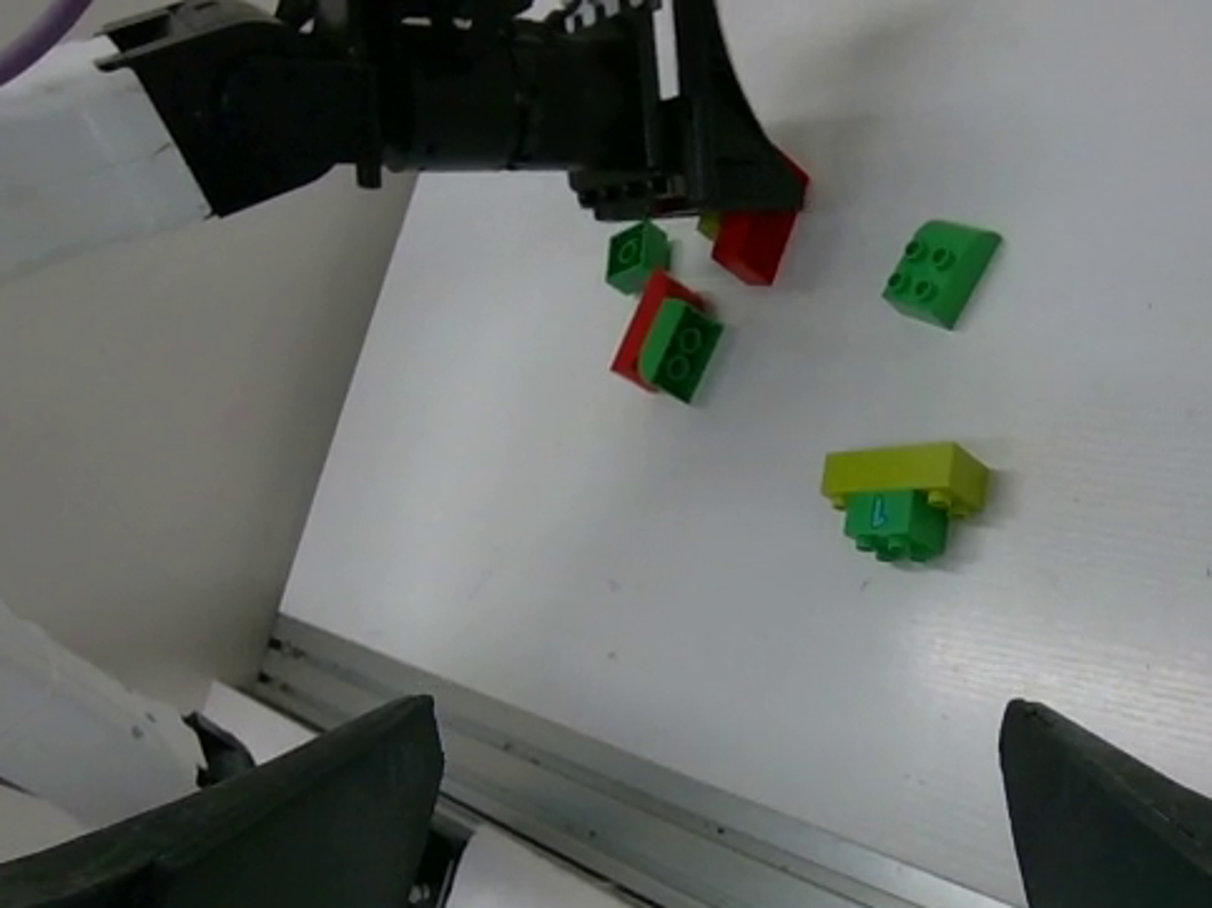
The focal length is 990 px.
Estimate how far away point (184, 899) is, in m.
0.084
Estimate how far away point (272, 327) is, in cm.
81.1
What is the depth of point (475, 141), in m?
0.397
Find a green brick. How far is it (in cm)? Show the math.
Location: (937, 277)
Edges: (914, 316), (964, 226)
Size in the image = √((964 − 914)² + (316 − 226)²) = 103 px
Physical size ≈ 4.5 cm
Depth = focal length × physical size / size in the image = 990 × 4.5 / 103 = 43.3 cm
